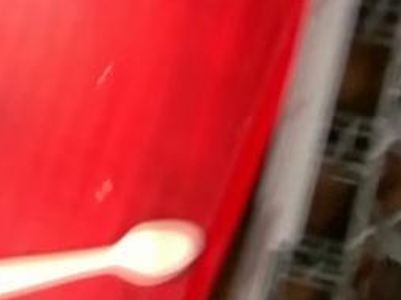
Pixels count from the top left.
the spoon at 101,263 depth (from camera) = 13.1 in
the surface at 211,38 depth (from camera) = 12.2 in
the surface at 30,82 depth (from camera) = 12.9 in
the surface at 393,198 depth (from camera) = 11.9 in
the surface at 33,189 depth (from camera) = 13.1 in
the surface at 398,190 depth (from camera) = 11.8 in
